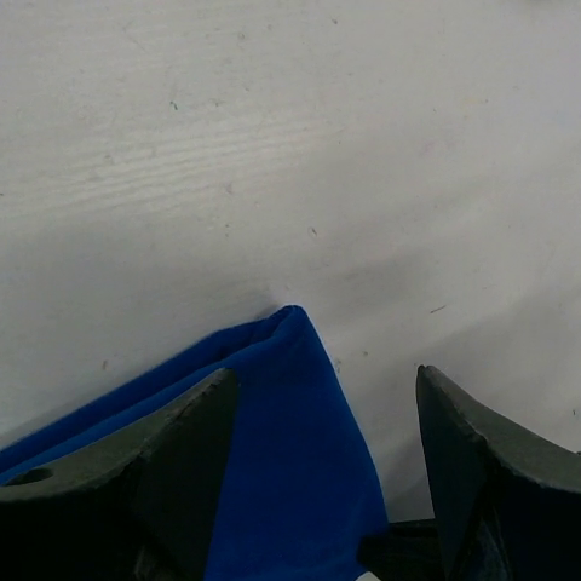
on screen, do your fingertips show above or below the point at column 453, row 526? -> Above.
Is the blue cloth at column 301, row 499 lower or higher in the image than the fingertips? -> Lower.
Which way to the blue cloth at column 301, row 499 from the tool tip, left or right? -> Left.
